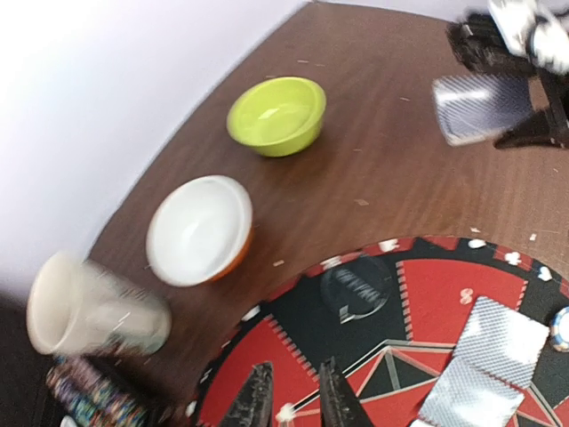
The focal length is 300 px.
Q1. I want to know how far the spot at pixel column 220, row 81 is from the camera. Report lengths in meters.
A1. It's about 0.48 m away.

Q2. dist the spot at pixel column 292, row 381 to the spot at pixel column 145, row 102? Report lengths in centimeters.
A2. About 42 cm, straight-line.

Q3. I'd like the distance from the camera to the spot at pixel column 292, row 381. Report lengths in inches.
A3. I'd estimate 10 in.

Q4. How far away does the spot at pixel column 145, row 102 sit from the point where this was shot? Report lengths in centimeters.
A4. The depth is 39 cm.

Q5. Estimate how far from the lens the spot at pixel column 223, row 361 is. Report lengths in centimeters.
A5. About 28 cm from the camera.

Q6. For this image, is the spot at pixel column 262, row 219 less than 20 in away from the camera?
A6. yes

